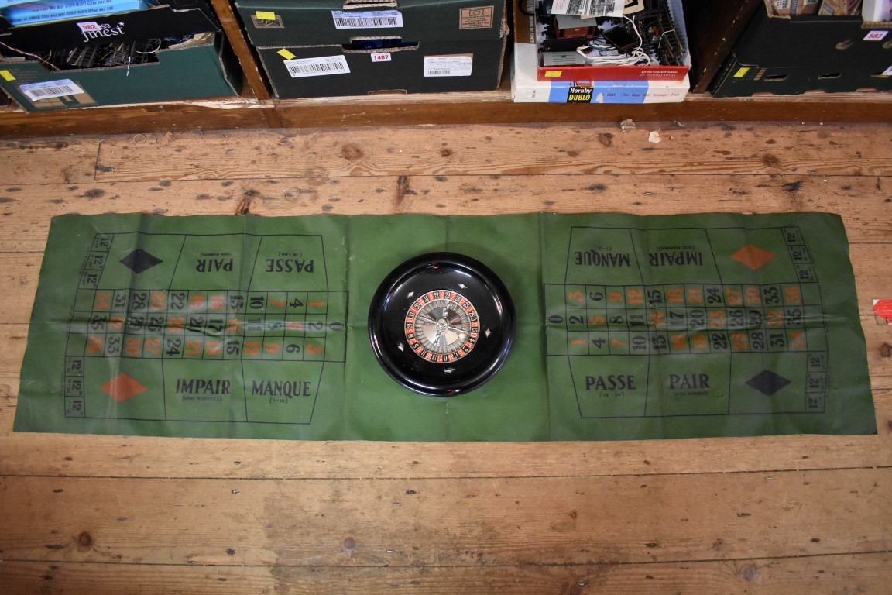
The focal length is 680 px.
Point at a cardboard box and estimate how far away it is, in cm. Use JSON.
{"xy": [382, 70], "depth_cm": 120.3}
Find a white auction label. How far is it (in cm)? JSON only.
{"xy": [50, 89], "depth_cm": 120.9}
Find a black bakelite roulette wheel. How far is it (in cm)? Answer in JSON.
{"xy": [441, 324], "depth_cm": 117.5}
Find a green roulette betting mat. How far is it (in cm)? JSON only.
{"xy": [551, 382], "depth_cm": 120.5}
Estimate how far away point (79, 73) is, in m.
1.180
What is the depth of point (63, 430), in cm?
121.0
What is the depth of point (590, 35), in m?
1.224
